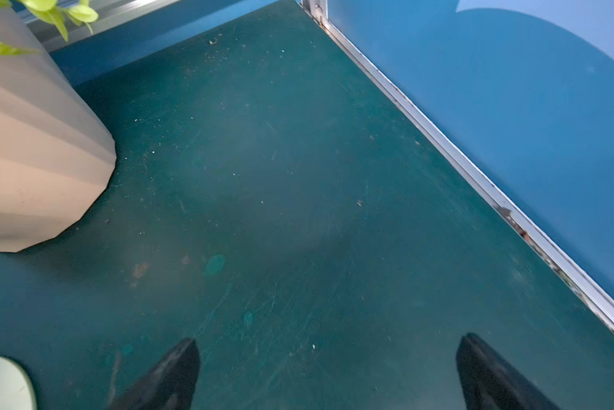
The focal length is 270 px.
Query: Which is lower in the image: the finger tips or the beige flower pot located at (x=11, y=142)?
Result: the finger tips
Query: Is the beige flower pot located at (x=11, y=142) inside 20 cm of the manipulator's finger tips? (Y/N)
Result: N
